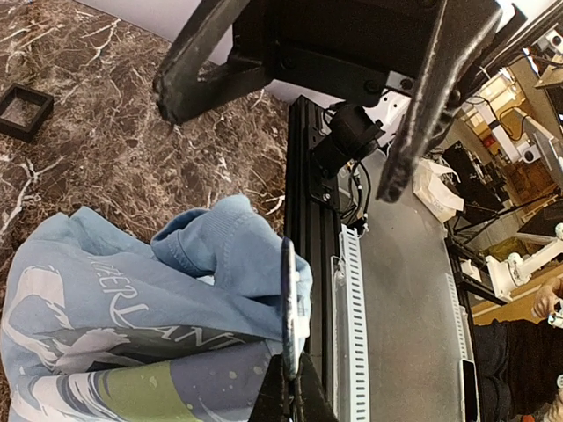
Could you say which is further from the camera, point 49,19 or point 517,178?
point 517,178

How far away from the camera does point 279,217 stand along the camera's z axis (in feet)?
1.45

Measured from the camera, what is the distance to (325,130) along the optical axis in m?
0.65

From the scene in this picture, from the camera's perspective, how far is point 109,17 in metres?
0.45

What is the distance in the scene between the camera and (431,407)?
0.41m

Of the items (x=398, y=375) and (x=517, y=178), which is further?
(x=517, y=178)

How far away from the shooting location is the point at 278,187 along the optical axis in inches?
18.53

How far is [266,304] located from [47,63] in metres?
0.48

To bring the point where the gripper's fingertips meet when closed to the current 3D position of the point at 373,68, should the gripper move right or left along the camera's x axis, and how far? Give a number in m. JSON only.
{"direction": "right", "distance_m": 0.040}

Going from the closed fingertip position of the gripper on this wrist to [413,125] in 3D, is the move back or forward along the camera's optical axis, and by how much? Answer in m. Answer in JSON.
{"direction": "back", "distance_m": 0.037}

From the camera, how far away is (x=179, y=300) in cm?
10.8

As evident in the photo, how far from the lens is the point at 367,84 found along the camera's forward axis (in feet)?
0.40

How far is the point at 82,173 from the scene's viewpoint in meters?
0.30

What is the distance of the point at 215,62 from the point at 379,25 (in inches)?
21.12

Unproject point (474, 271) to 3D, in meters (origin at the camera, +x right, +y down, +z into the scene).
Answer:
(0.597, 0.185, 0.761)

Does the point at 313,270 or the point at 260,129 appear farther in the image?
the point at 260,129

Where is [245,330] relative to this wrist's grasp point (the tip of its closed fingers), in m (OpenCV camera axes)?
(-0.013, -0.011, 0.010)

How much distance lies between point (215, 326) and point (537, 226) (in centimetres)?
296.2

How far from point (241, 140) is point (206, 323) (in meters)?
0.41

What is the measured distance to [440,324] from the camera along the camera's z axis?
544 millimetres

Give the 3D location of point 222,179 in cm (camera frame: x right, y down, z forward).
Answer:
(-7.5, -4.1, 41.6)

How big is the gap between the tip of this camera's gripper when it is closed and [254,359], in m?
0.01

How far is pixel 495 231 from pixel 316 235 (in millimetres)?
4215

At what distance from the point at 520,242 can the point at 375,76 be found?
3.74 metres

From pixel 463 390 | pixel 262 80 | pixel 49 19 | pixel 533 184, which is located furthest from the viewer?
pixel 533 184

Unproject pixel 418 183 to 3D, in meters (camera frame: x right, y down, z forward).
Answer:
(0.390, -0.072, 0.766)

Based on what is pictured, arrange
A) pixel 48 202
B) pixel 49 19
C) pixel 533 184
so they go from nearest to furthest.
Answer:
pixel 48 202 < pixel 49 19 < pixel 533 184
